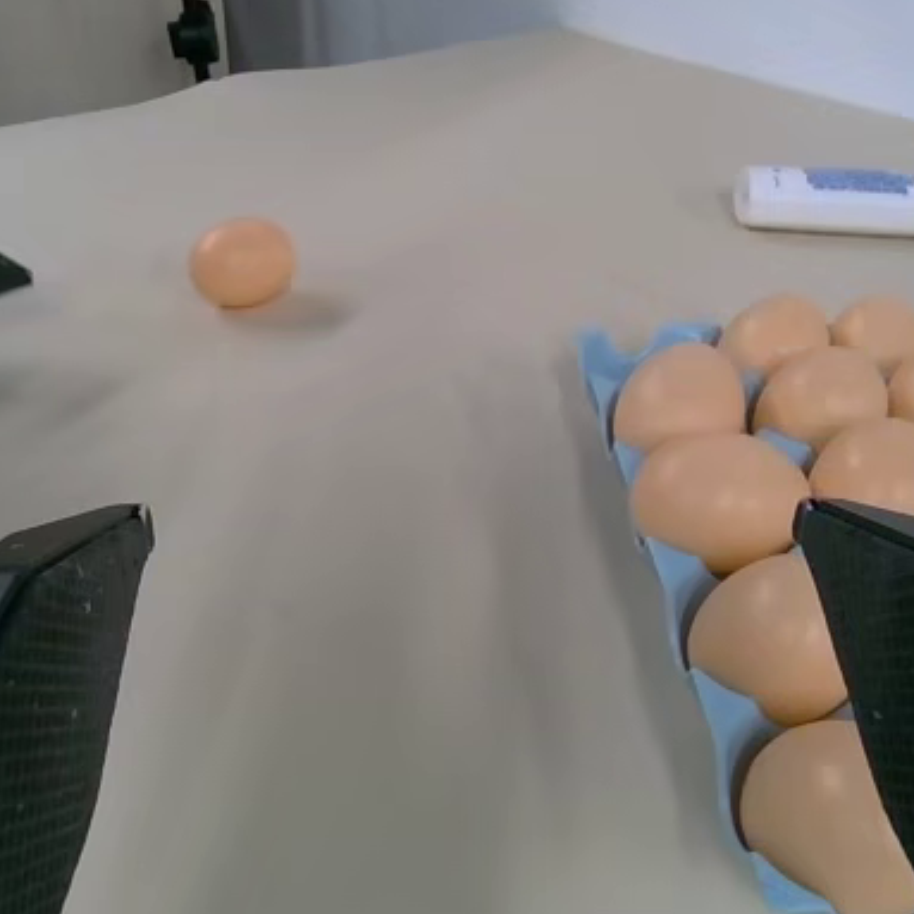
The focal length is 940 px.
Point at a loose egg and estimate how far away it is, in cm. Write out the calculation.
Pixel: (246, 261)
Endpoints: (189, 264), (294, 264)
Apparent size = 294 − 189 = 105 px
Physical size ≈ 4.8 cm
Distance from the camera = focal length × physical size ÷ apparent size = 940 × 4.8 ÷ 105 = 43.0 cm
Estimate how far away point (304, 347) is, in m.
0.418
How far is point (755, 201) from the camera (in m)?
0.524
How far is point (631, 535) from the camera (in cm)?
32.0
